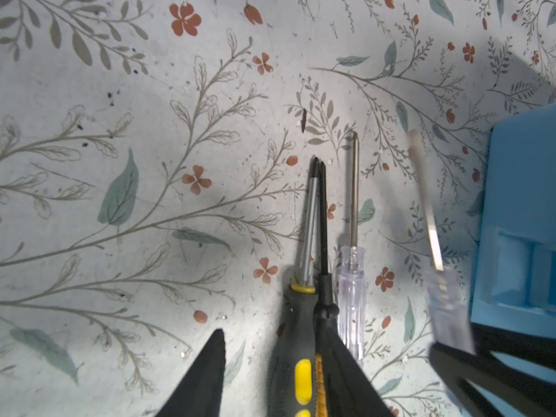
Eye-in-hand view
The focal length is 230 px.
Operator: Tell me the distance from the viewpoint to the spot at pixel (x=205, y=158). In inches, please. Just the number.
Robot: 5.0
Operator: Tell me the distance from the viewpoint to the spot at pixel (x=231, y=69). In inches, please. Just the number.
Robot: 5.2
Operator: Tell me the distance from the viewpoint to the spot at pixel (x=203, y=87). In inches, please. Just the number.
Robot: 5.0
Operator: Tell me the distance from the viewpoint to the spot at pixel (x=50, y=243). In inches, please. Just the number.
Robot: 4.0
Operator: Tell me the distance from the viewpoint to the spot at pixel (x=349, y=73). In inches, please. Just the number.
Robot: 6.4
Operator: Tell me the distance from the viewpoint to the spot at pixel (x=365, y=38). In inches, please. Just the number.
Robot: 6.6
